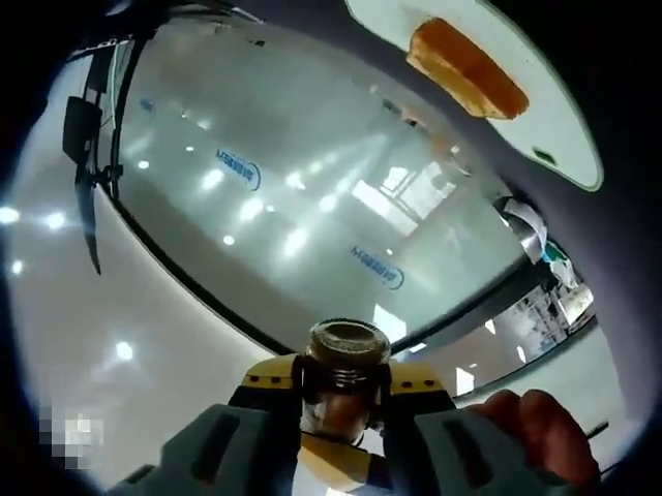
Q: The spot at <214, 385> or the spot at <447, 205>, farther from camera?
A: the spot at <214, 385>
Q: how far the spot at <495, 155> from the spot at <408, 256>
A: 18.2in
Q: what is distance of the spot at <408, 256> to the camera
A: 29.2in
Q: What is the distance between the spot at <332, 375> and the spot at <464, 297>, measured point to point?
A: 33.7in
